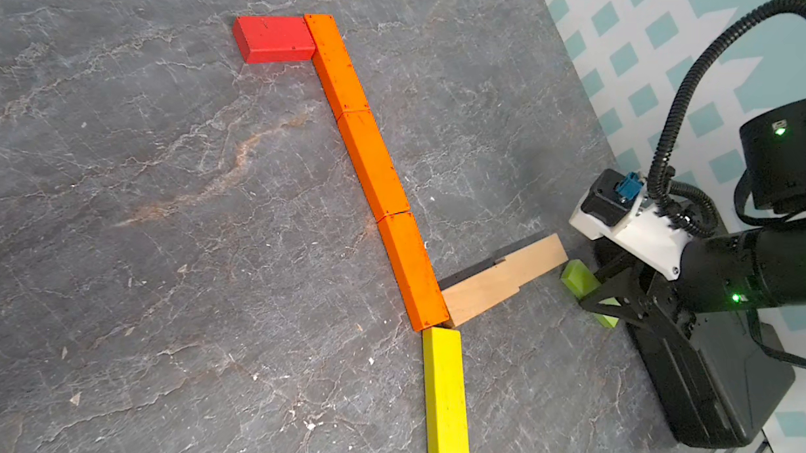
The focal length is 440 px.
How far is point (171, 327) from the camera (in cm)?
26.5
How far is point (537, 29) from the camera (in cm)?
59.4
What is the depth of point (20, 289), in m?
0.235
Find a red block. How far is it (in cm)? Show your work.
Pixel: (270, 37)
Edge pixels: (236, 40), (313, 40)
Size in the image = 313 - 236 = 77 px
Real size ~ 6.5 cm
Distance from the camera = focal length * real size / size in the image = 440 * 6.5 / 77 = 37.1 cm
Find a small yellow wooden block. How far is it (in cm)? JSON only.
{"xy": [441, 341], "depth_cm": 34.3}
